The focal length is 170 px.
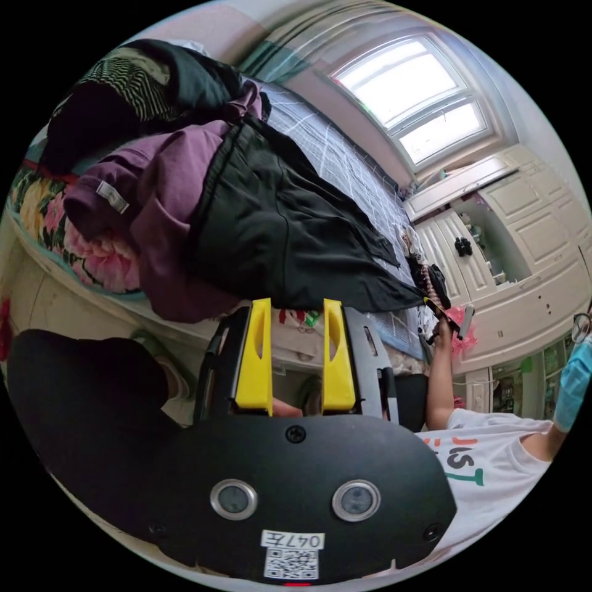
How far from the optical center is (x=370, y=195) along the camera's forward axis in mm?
873

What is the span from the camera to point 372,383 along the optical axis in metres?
0.068

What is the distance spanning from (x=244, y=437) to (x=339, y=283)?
296 mm

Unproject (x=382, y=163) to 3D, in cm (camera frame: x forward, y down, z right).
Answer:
(147.4, -157.3, 95.5)

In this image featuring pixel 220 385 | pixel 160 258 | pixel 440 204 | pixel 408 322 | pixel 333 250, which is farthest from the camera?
pixel 440 204

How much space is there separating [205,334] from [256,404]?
0.157 meters

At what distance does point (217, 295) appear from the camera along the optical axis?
0.143 m

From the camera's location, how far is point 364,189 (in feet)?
2.726

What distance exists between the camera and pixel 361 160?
49.02 inches

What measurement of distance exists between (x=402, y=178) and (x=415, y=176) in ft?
0.580

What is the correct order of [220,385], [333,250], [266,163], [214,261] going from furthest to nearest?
1. [333,250]
2. [266,163]
3. [214,261]
4. [220,385]

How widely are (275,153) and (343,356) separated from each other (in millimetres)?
368

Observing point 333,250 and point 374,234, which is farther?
point 374,234

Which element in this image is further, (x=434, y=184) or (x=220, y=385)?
(x=434, y=184)

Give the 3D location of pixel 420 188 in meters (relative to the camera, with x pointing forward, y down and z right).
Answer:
(1.498, -1.338, 1.458)

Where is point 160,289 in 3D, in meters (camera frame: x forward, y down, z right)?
(0.103, -0.008, -0.101)

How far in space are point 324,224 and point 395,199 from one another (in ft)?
6.224

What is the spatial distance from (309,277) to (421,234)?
177.5cm

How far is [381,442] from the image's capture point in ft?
0.137

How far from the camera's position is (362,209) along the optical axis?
646 mm

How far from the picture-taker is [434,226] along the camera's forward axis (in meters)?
1.302

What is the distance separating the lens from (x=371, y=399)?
0.061m

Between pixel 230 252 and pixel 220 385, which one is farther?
pixel 230 252
